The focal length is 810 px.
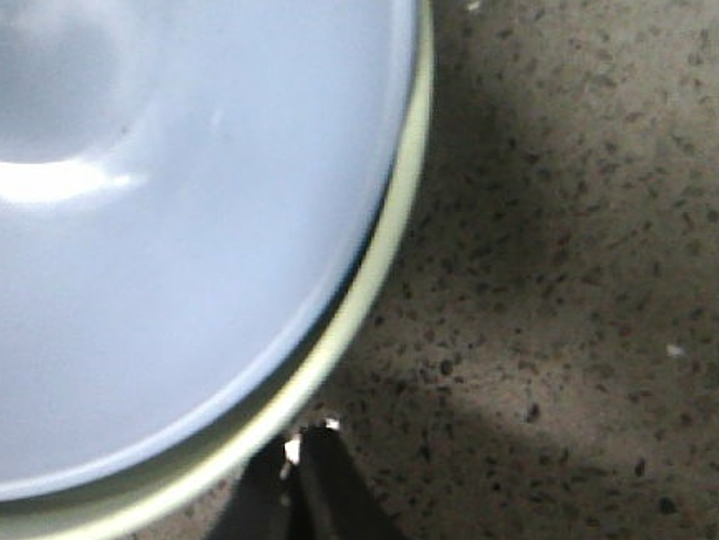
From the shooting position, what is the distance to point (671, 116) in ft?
0.512

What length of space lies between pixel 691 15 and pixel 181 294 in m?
0.106

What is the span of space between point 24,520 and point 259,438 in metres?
0.040

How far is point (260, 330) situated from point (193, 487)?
0.092 feet

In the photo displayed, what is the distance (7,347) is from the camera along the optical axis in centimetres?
14.0

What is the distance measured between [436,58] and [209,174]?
0.166 ft

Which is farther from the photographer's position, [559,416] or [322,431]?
[559,416]

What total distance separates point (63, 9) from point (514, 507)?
0.424ft

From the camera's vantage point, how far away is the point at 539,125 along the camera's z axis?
159mm

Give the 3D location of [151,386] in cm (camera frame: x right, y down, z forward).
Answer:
(-3.3, 1.9, 12.8)

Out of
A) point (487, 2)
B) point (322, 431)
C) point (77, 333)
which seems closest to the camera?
point (322, 431)

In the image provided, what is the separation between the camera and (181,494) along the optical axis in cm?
10.5

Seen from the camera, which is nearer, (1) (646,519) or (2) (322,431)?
(2) (322,431)

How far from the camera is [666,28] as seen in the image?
15.8 cm

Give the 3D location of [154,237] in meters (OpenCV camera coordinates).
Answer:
(-0.038, -0.006, 0.150)

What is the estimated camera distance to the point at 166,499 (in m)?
0.105

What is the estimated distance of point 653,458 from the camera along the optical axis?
5.94 inches

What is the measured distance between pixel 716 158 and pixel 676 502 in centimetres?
6.2

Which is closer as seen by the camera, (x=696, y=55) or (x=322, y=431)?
(x=322, y=431)

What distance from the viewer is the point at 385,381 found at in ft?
0.518

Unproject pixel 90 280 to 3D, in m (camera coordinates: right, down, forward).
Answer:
(-0.050, 0.002, 0.149)

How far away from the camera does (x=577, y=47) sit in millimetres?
160

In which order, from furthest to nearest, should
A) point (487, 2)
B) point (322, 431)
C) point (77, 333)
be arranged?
point (487, 2) > point (77, 333) > point (322, 431)
